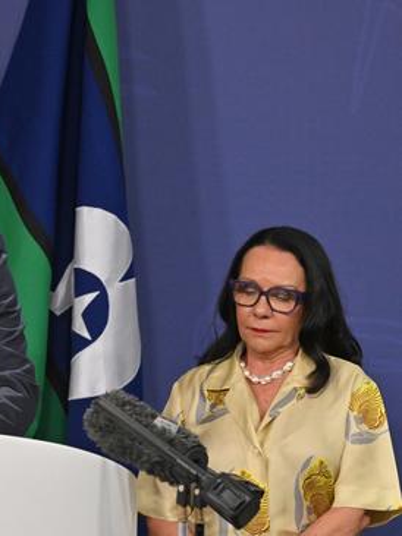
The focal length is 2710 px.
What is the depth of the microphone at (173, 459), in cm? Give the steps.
Edges: (90, 403), (256, 514)
Actual span parallel to the image plane ≈ 31.8 cm
Apparent span = √((256 − 90)² + (514 − 403)²) = 200 px
Distance from the camera = focal length × actual span / apparent span = 2710 × 31.8 / 200 = 430.9 cm
